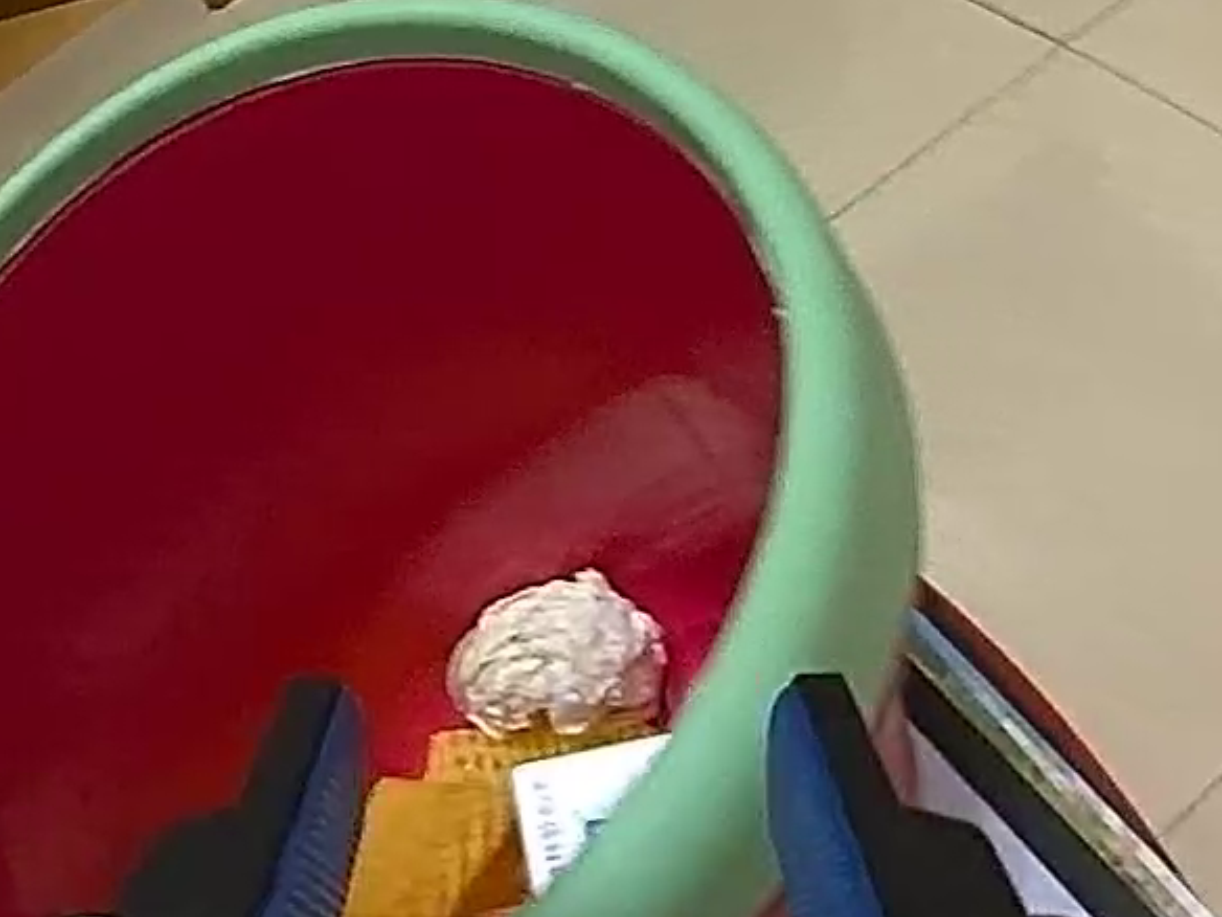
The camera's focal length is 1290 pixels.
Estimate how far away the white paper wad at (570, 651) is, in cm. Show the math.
Actual size ≈ 7.0 cm
Edges: (449, 660), (664, 645)
Apparent size = √((664 − 449)² + (660 − 645)²) = 216 px
Depth = focal length × actual size ÷ apparent size = 1290 × 7.0 ÷ 216 = 41.8 cm
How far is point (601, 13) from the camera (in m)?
1.255
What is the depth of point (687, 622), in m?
0.406
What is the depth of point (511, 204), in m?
0.288
